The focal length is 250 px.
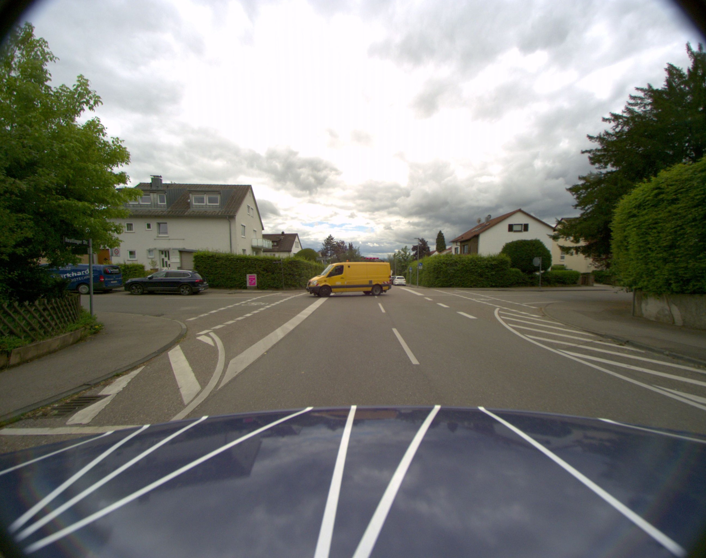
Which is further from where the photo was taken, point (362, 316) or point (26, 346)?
point (362, 316)

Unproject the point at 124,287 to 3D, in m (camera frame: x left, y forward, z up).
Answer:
(14.53, 15.70, -0.36)

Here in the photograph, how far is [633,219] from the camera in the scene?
27.6 feet

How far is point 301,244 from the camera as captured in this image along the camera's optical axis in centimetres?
6217

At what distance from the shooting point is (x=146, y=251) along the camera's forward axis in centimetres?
2536

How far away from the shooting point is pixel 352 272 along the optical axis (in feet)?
55.4

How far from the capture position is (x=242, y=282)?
67.8 feet

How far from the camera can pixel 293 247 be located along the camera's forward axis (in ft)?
182

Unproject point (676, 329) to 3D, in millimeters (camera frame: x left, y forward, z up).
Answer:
(-9655, 7436, -1428)

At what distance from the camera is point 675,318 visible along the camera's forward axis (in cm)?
740

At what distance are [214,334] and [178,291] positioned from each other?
1143cm

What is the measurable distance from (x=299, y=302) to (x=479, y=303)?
11.0 metres

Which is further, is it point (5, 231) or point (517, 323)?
point (517, 323)

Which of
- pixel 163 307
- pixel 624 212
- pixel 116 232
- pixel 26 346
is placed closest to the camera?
pixel 26 346

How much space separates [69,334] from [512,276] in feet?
101

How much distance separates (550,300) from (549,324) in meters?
11.7

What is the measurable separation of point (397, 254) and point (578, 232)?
57.9m

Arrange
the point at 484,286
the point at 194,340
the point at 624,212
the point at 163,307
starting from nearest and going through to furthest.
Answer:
the point at 194,340
the point at 624,212
the point at 163,307
the point at 484,286

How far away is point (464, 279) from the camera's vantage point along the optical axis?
26.0m

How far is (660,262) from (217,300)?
1926 centimetres

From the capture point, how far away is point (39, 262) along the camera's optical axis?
22.2 feet

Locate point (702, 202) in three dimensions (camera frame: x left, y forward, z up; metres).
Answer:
(-8.72, 6.21, 1.99)
